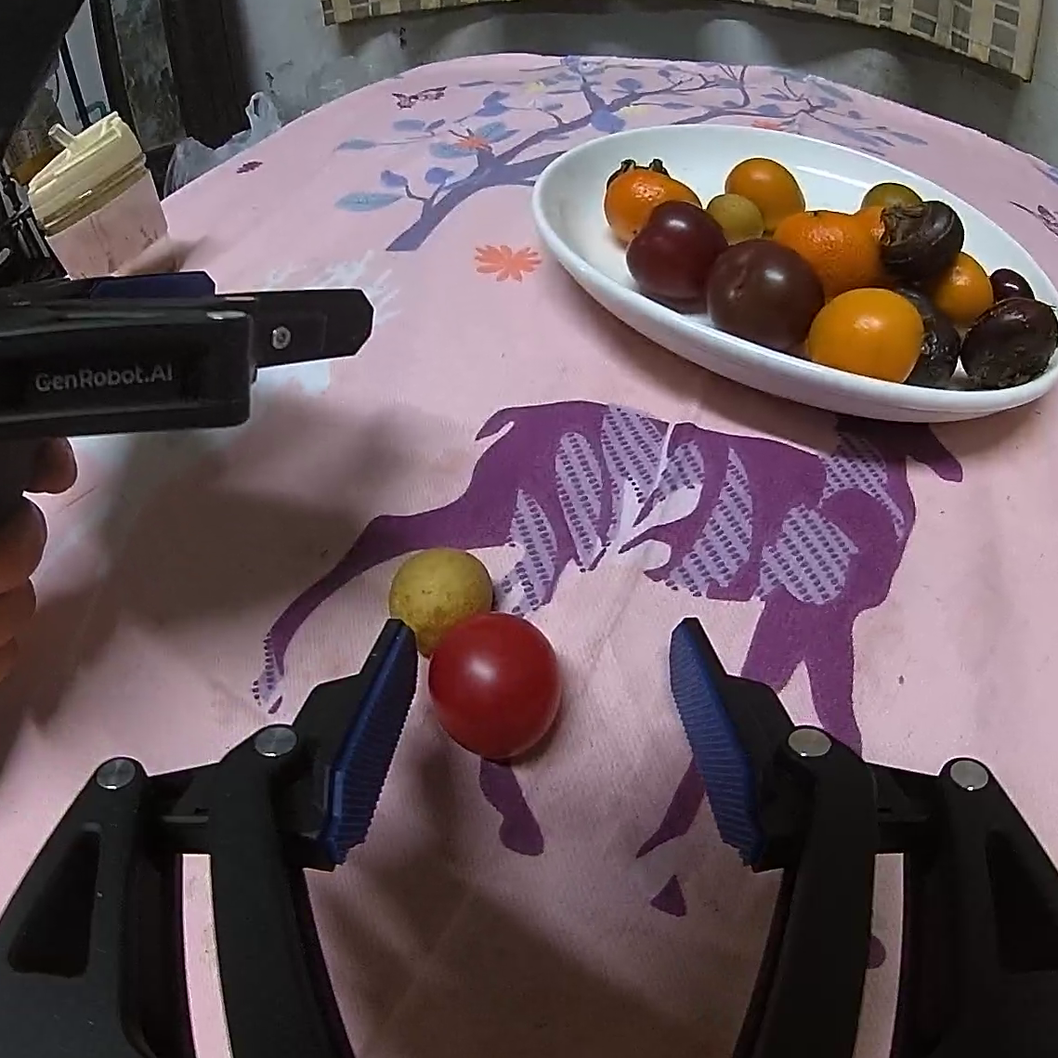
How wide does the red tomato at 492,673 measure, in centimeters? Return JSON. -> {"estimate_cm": 2.7}
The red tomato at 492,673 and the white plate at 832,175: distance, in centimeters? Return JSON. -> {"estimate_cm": 33.7}
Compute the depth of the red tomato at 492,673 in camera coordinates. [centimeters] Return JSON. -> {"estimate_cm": 10.9}
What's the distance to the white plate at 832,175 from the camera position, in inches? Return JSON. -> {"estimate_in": 10.9}
